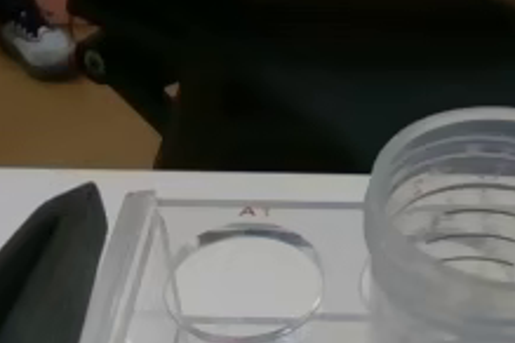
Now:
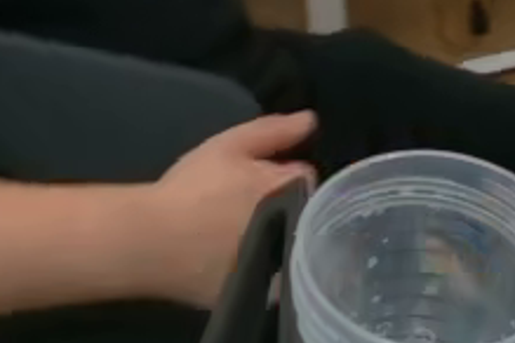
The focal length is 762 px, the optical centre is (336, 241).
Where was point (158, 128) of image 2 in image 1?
out of view
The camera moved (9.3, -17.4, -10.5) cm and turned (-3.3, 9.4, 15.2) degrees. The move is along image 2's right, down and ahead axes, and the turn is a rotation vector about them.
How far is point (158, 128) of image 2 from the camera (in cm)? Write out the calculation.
Same point in image 1: out of view, so can't triangulate
Estimated depth: about 48.0 cm
